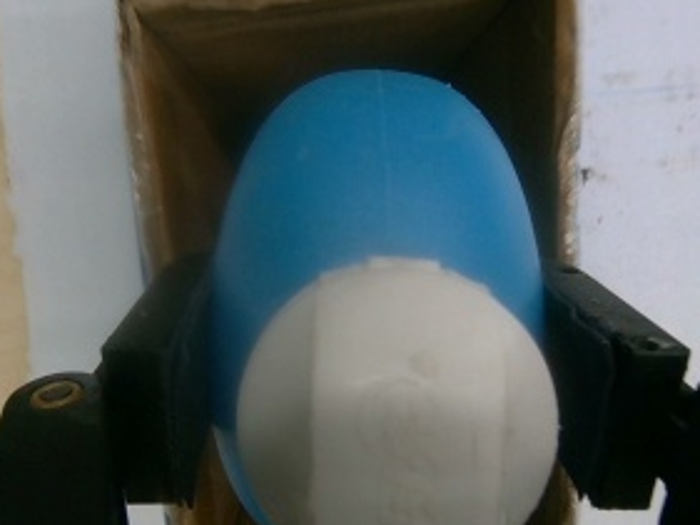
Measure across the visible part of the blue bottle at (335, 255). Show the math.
Physical size ≈ 5.7 cm
Opposite edges: (208, 319), (513, 167)
Size in pixels = √((513 - 208)² + (319 - 167)²) = 341 px
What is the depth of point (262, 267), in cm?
8.1
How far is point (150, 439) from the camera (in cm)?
7.2
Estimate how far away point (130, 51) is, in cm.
11.9
